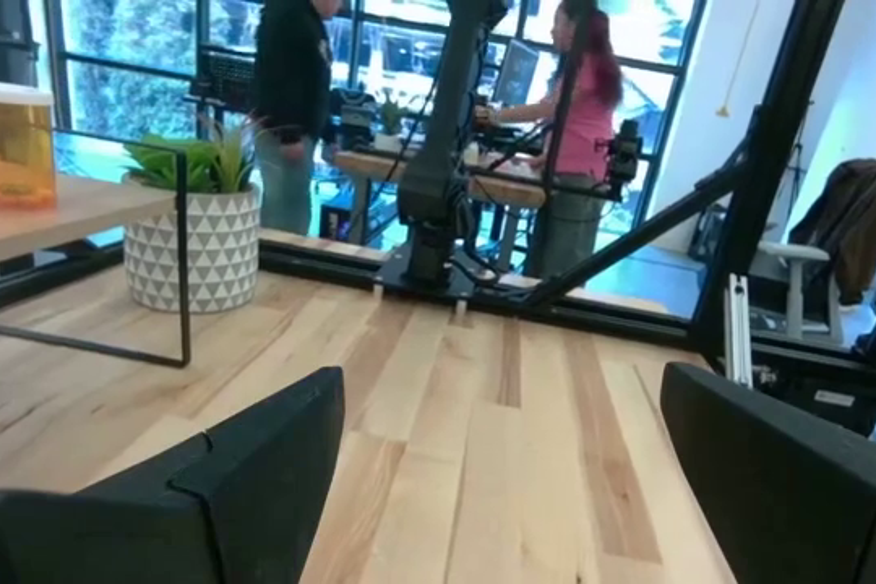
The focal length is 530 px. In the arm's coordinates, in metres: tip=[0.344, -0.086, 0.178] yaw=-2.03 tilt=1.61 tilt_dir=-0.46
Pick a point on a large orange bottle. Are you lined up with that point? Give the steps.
Large orange bottle: at (4, 146)
Where the gripper would land if lowered vertically: below the image
Error right in the image: about -0.261 m
Error up in the image: about 0.198 m
Image right, in the arm's axes = (cos(yaw), sin(yaw)) = (cos(-2.03), sin(-2.03)) = (-0.443, -0.896)
Image up, in the arm's axes = (-sin(yaw), cos(yaw)) = (0.896, -0.443)
Move = error right * image right + error up * image up = -0.261 * (-0.443, -0.896) + 0.198 * (0.896, -0.443) = (0.293, 0.146) m
Goal = tip + move = (0.344, -0.086) + (0.293, 0.146) = (0.637, 0.060) m
Length of the move = sqrt(0.293^2 + 0.146^2) = 0.327 m
Lined up (within 0.02 m)? 0.327 >= 0.02, so no
